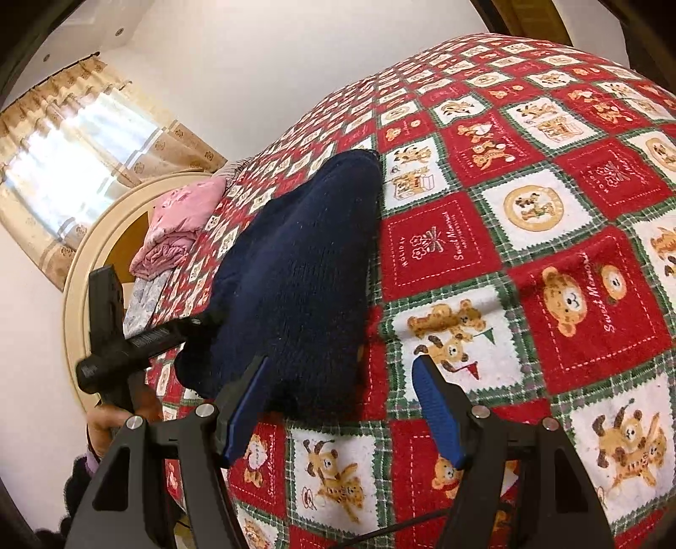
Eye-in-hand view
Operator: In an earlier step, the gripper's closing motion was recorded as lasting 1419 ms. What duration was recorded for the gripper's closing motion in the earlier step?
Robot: 1419 ms
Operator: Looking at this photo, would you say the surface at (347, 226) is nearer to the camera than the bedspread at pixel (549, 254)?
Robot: No
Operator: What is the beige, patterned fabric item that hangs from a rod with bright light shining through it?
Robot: It is a curtain.
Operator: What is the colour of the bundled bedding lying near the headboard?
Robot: The bundled bedding is pink.
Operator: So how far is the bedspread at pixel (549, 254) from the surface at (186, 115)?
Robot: 251.3 cm
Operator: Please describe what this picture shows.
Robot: The picture shows a dark navy piece of fabric lying on a bed with a red, white and green patchwork cover, with gripper jaws in the foreground and a hand holding a black device at the left.
